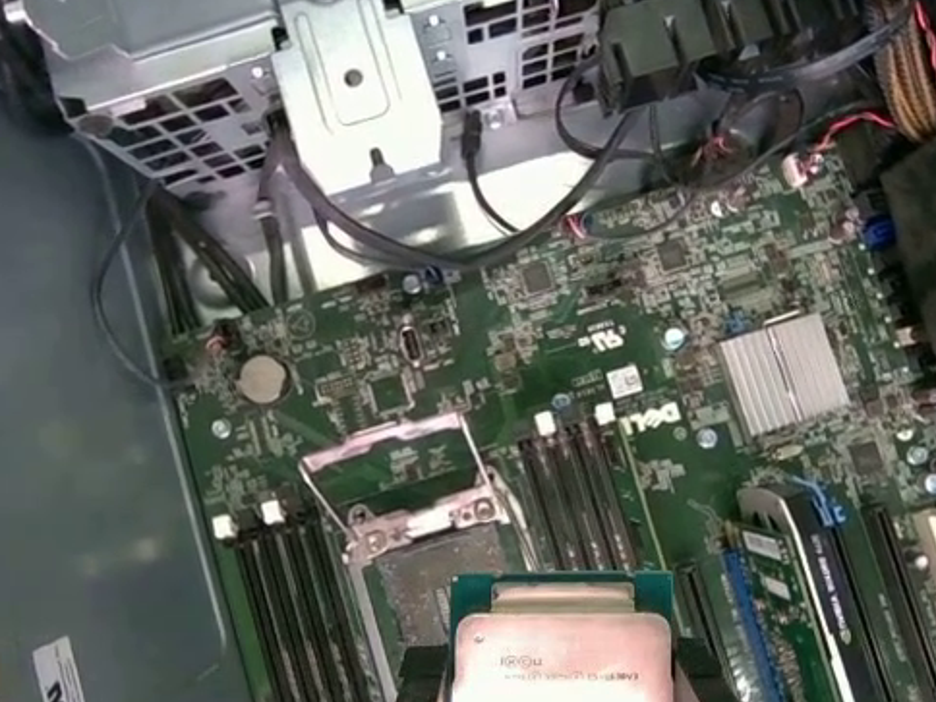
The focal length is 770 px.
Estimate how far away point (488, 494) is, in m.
0.32
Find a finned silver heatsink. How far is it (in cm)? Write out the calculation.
Pixel: (784, 374)
Opposite edges: (734, 389), (835, 356)
Apparent span = sqrt((835 - 734)^2 + (389 - 356)^2) = 106 px
True span ≈ 4.4 cm
Depth = focal length * true span / apparent span = 770 * 4.4 / 106 = 32.0 cm
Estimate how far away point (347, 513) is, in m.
0.32
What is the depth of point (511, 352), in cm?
32.4
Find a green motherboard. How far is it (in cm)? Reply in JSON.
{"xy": [573, 407], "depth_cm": 31.3}
